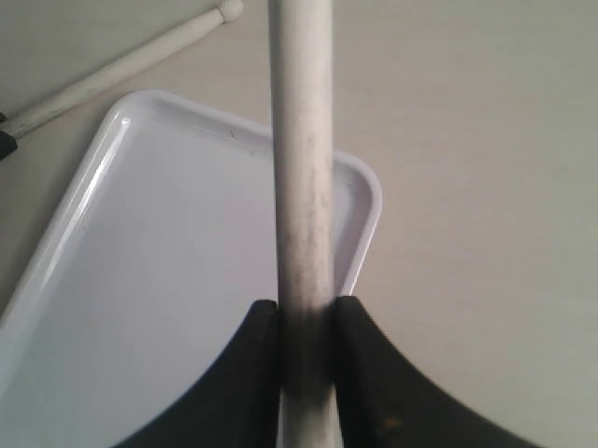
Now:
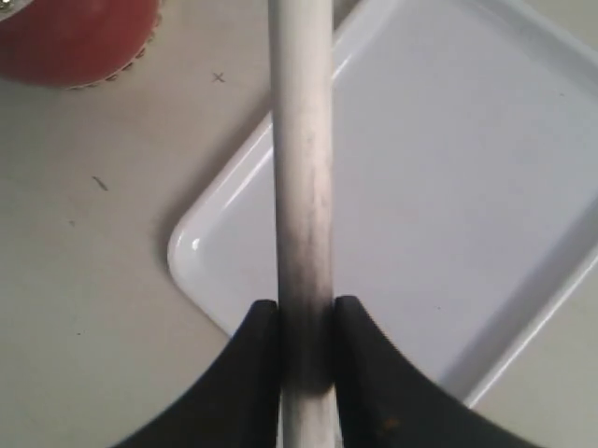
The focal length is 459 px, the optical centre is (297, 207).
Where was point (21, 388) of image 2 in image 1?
out of view
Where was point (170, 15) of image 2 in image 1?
out of view
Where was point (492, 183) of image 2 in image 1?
[249, 265]
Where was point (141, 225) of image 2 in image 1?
out of view
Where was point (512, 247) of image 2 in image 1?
hidden
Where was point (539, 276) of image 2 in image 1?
hidden
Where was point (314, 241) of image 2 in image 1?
moved
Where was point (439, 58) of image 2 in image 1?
[176, 169]
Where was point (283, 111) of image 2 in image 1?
moved
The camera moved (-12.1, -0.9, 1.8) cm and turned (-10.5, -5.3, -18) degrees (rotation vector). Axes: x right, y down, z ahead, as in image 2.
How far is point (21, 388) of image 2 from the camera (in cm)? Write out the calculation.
Same point in image 1: out of view, so can't triangulate
Estimated depth ≈ 30.2 cm
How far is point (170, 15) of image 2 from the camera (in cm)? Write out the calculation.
Same point in image 1: out of view, so can't triangulate
Estimated depth ≈ 31.5 cm
